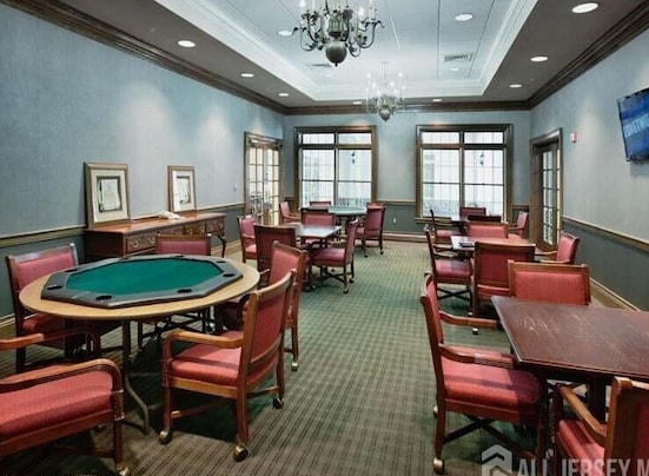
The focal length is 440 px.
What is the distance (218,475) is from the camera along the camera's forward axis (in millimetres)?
2192

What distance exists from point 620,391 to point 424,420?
160 centimetres

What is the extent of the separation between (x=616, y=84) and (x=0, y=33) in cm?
614

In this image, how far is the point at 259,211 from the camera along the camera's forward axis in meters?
9.59

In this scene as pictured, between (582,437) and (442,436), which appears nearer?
(582,437)

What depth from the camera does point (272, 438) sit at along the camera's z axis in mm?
2500

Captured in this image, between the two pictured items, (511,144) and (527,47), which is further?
(511,144)

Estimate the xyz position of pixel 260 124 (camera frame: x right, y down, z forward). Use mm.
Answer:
(-1370, -2443, 9485)

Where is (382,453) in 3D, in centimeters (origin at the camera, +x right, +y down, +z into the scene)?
(31, 115, 238)

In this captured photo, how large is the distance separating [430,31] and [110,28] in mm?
4026

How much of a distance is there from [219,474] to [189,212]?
16.6 feet

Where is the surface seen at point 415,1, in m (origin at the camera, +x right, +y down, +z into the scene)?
(1.02, -2.67, 4.99)

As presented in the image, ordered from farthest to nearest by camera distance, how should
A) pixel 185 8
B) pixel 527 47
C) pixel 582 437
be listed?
pixel 527 47
pixel 185 8
pixel 582 437

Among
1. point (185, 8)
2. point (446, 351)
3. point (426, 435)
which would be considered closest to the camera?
point (446, 351)

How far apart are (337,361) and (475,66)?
21.7ft

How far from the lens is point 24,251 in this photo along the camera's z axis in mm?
4057

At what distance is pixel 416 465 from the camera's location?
2.28 metres

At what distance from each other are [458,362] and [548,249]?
7336 mm

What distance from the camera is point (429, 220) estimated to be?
1028 cm

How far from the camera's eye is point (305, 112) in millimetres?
10788

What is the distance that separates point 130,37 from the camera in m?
5.22

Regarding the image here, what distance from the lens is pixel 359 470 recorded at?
224cm

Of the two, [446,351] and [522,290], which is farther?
[522,290]
